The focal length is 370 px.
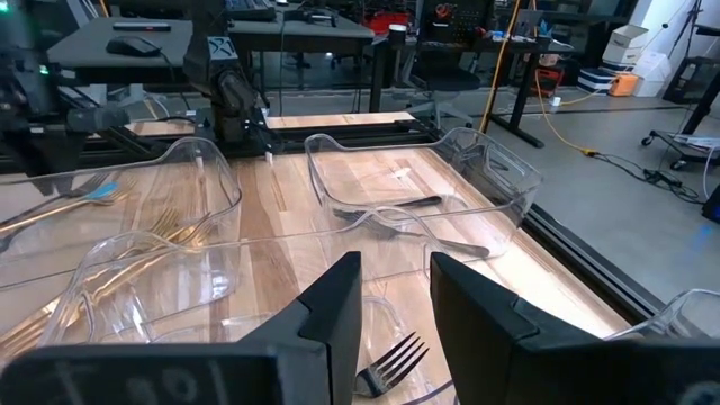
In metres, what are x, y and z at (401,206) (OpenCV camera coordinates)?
(0.050, 0.006, 0.529)

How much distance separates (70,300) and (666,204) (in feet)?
10.385

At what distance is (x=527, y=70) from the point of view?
10.156 feet

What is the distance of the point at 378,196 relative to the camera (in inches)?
21.62

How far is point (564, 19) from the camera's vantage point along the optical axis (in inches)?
187.71

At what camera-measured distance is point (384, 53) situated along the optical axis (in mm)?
2551

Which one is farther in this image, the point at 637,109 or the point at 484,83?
the point at 637,109

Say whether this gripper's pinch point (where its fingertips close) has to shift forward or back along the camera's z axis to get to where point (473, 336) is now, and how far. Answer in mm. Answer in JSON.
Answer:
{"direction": "back", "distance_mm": 35}

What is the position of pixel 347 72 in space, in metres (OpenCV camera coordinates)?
(-0.204, -1.342, 3.783)

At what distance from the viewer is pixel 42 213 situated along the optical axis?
1.466ft

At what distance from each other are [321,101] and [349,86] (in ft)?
1.230

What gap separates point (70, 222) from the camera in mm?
438

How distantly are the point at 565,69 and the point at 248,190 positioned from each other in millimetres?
5481

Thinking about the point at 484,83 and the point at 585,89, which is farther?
the point at 585,89

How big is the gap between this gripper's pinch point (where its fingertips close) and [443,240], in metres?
0.369

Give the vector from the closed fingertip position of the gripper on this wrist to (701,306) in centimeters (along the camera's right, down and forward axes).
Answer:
(24.2, 6.0, 16.3)

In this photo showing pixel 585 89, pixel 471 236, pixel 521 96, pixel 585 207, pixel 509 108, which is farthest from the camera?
pixel 585 89

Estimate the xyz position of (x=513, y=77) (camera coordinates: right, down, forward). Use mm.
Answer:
(1491, -1269, 3692)

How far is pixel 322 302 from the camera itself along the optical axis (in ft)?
0.234

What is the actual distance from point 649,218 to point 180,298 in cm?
276.7

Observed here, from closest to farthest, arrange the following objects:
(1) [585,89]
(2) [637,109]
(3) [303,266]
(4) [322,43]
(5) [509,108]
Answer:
(3) [303,266] → (4) [322,43] → (5) [509,108] → (2) [637,109] → (1) [585,89]

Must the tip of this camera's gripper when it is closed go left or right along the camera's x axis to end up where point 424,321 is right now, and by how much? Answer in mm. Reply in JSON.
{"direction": "right", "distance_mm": 46}

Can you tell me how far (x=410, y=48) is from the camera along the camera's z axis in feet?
7.628

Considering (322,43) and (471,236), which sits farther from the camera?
(322,43)

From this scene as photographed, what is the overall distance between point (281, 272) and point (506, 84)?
3888 millimetres

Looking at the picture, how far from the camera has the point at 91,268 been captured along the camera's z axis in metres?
0.376

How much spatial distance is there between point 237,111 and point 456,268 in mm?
566
